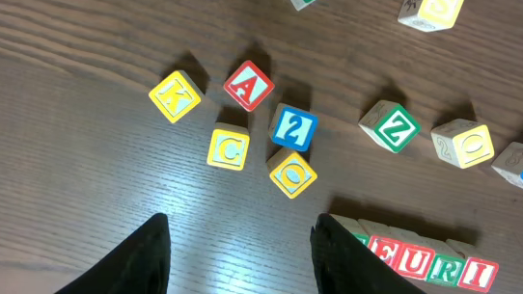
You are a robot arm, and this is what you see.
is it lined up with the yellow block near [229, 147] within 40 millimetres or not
no
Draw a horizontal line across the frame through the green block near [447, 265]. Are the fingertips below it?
no
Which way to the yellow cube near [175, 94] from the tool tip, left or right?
left
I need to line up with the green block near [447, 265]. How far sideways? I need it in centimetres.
18.3 centimetres right
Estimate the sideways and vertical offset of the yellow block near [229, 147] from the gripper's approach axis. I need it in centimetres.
0.7 centimetres left, 5.7 centimetres down
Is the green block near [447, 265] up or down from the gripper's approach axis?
down
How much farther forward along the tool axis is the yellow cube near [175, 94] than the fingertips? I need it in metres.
about 0.154 metres
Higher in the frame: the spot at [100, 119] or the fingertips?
the spot at [100, 119]
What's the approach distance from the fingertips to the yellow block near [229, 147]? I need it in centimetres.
about 14.3 centimetres
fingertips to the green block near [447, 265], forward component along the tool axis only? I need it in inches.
about 4.6 inches
